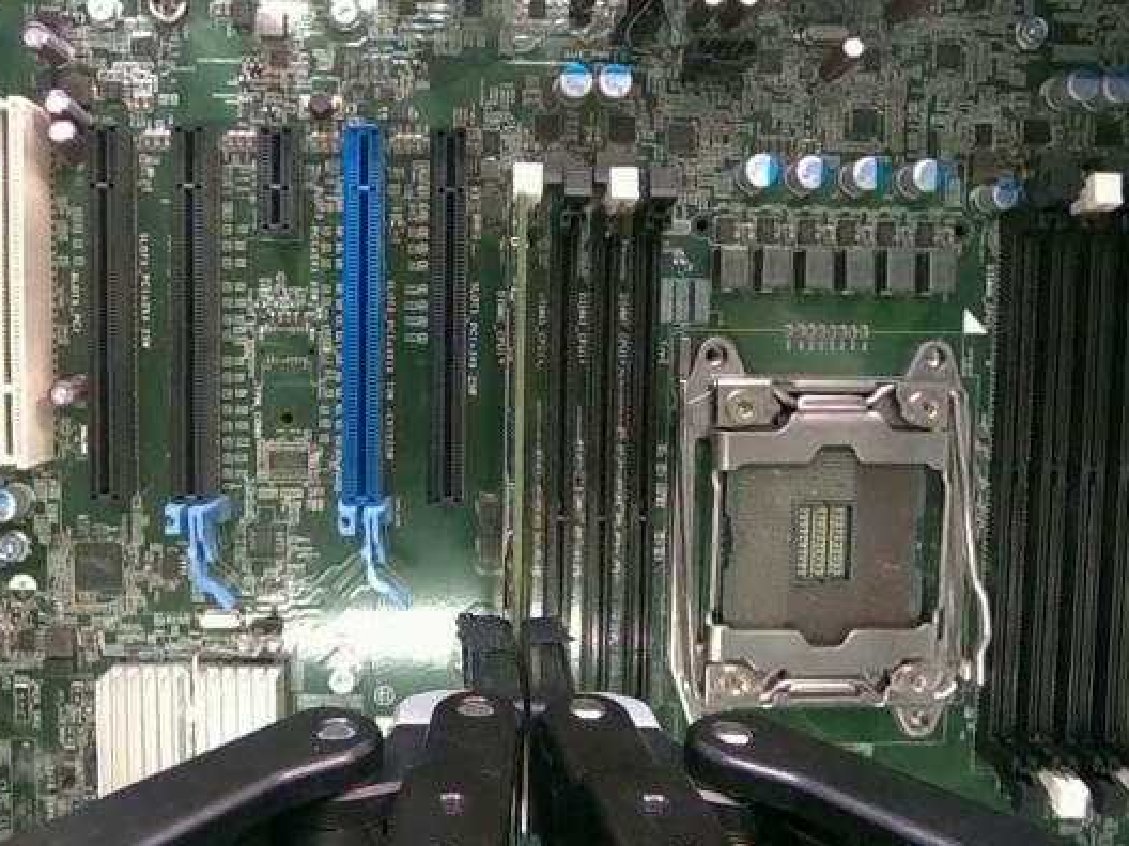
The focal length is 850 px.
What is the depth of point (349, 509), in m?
0.199
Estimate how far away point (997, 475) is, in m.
0.213
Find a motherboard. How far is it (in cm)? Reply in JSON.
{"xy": [379, 302], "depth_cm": 19.9}
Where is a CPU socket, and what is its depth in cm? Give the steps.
Position in the image: (826, 565)
Edges: (827, 703), (836, 378)
Size in pixels = √((836 − 827)² + (703 − 378)²) = 325 px
Physical size ≈ 8.2 cm
Distance = focal length × physical size / size in pixels = 850 × 8.2 / 325 = 21.4 cm
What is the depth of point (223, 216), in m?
0.207
